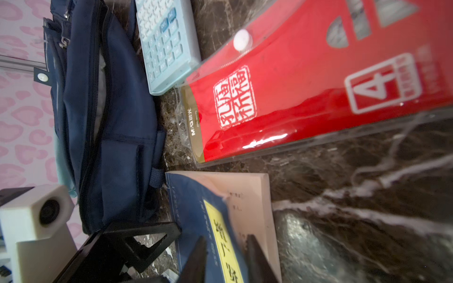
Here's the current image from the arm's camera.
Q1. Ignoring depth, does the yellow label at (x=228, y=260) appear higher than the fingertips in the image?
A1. no

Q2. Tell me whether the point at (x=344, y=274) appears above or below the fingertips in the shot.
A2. below

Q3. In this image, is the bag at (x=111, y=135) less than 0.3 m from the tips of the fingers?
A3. yes

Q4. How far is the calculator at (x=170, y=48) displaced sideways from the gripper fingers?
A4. left: 0.048 m

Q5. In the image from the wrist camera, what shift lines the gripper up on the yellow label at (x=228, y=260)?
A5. right: 0.004 m and down: 0.044 m

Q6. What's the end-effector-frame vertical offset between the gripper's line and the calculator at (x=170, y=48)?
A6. up: 0.094 m

